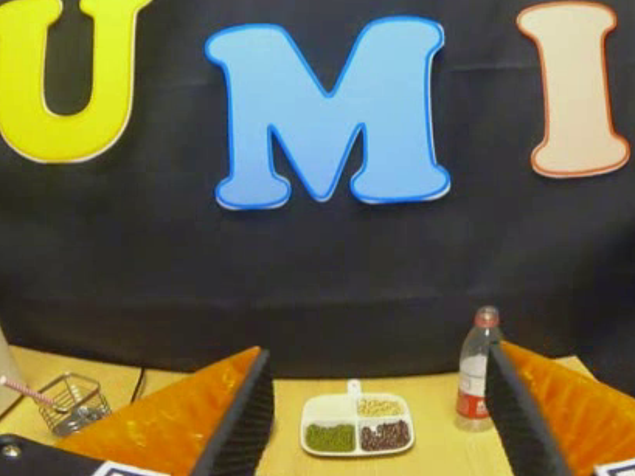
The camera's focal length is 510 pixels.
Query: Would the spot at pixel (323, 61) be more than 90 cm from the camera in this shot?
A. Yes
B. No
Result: B.
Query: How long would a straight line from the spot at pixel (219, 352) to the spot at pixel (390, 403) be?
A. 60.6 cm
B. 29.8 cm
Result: B.
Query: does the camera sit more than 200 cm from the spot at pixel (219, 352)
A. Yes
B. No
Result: B.
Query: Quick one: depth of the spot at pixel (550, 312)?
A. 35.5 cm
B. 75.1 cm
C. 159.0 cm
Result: B.
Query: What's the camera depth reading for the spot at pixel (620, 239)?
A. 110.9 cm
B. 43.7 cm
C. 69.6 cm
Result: C.
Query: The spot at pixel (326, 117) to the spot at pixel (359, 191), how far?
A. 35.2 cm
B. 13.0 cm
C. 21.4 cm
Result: B.
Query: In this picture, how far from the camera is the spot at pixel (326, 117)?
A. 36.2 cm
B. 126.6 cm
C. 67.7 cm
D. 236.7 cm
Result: C.
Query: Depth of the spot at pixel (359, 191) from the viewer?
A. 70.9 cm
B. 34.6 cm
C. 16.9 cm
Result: A.
